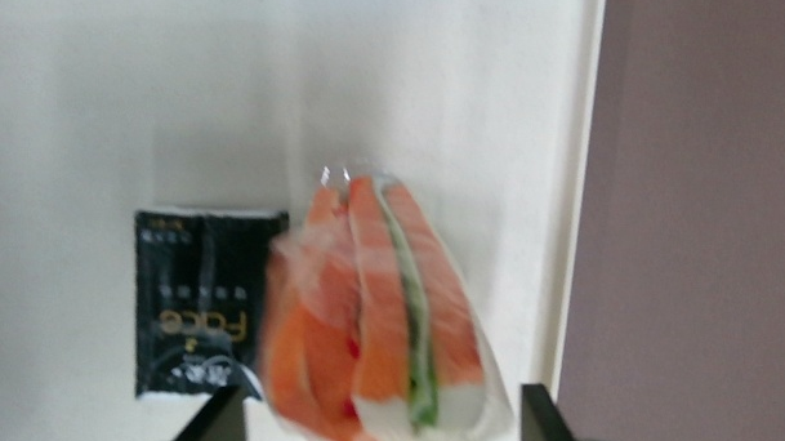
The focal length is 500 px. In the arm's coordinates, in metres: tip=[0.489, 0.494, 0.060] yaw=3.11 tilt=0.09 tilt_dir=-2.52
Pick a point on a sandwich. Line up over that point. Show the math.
Sandwich: pixel (380, 350)
Where the gripper would land: (386, 391)
Error right in the picture ~ -0.002 m
Error up in the picture ~ 0.017 m
Picture right, in the arm's axes = (cos(yaw), sin(yaw)) = (cos(3.11), sin(3.11)) = (-1.000, 0.032)
Picture up, in the arm's axes = (-sin(yaw), cos(yaw)) = (-0.032, -1.000)
Move = error right * picture right + error up * picture up = -0.002 * (-1.000, 0.032) + 0.017 * (-0.032, -1.000) = (0.001, -0.017) m
Goal = tip + move = (0.489, 0.494) + (0.001, -0.017) = (0.490, 0.477) m
Length of the move = sqrt(0.001**2 + (-0.017)**2) = 0.017 m
Lined up to begin with (within 0.02 m)? 0.017 < 0.02, so yes
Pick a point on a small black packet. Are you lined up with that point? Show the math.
Small black packet: pixel (206, 302)
Where the gripper would land: (386, 391)
Error right in the picture ~ -0.067 m
Error up in the picture ~ 0.023 m
Picture right, in the arm's axes = (cos(yaw), sin(yaw)) = (cos(3.11), sin(3.11)) = (-1.000, 0.032)
Picture up, in the arm's axes = (-sin(yaw), cos(yaw)) = (-0.032, -1.000)
Move = error right * picture right + error up * picture up = -0.067 * (-1.000, 0.032) + 0.023 * (-0.032, -1.000) = (0.066, -0.025) m
Goal = tip + move = (0.489, 0.494) + (0.066, -0.025) = (0.555, 0.469) m
Length of the move = sqrt(0.066**2 + (-0.025)**2) = 0.071 m
Lined up (within 0.02 m)? 0.071 >= 0.02, so no
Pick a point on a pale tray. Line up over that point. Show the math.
Pale tray: pixel (387, 53)
Where the gripper would land: (386, 391)
Error right in the picture ~ 0.003 m
Error up in the picture ~ 0.118 m
Picture right, in the arm's axes = (cos(yaw), sin(yaw)) = (cos(3.11), sin(3.11)) = (-1.000, 0.032)
Picture up, in the arm's axes = (-sin(yaw), cos(yaw)) = (-0.032, -1.000)
Move = error right * picture right + error up * picture up = 0.003 * (-1.000, 0.032) + 0.118 * (-0.032, -1.000) = (-0.007, -0.118) m
Goal = tip + move = (0.489, 0.494) + (-0.007, -0.118) = (0.482, 0.376) m
Length of the move = sqrt((-0.007)**2 + (-0.118)**2) = 0.118 m
Lined up to begin with (within 0.02 m)? 0.118 >= 0.02, so no
